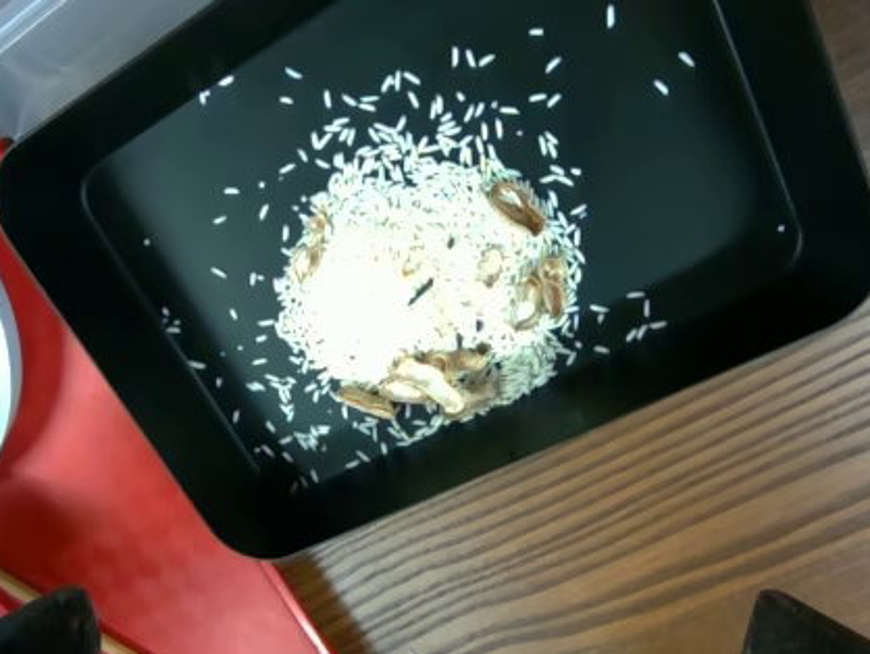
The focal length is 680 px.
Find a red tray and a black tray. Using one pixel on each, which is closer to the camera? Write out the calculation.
Red tray: pixel (78, 517), depth ≈ 33.4 cm
Black tray: pixel (733, 228), depth ≈ 25.4 cm
Compare the depths: 25.4 < 33.4
Closer to the camera: black tray
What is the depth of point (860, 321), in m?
0.263
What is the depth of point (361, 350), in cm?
28.3
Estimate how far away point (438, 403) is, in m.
0.290
